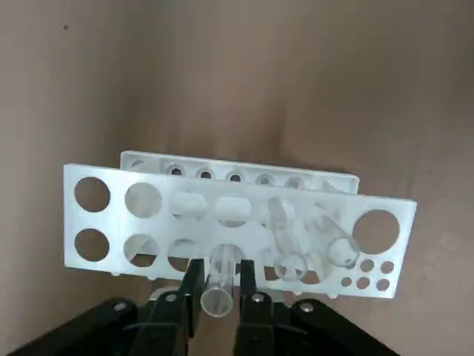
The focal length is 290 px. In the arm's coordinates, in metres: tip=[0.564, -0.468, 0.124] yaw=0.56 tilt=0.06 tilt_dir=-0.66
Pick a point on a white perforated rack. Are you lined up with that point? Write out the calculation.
White perforated rack: at (238, 223)
Going straight down, the gripper lands at: (223, 275)
Error right in the picture ~ 0.009 m
Error up in the picture ~ 0.019 m
Picture right, in the arm's axes = (cos(yaw), sin(yaw)) = (cos(0.56), sin(0.56)) = (0.847, 0.531)
Picture up, in the arm's axes = (-sin(yaw), cos(yaw)) = (-0.531, 0.847)
Move = error right * picture right + error up * picture up = 0.009 * (0.847, 0.531) + 0.019 * (-0.531, 0.847) = (-0.002, 0.021) m
Target = tip + move = (0.564, -0.468) + (-0.002, 0.021) = (0.562, -0.447) m
Distance to move = sqrt((-0.002)**2 + 0.021**2) = 0.021 m
Lined up (within 0.02 m)? 0.021 >= 0.02, so no
